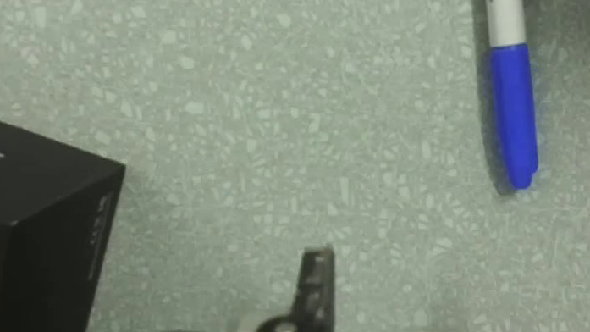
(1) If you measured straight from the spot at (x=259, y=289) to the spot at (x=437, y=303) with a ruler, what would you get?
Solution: 7.2 cm.
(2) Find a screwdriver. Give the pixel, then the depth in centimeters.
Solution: Not in view.
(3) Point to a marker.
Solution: (x=509, y=40)
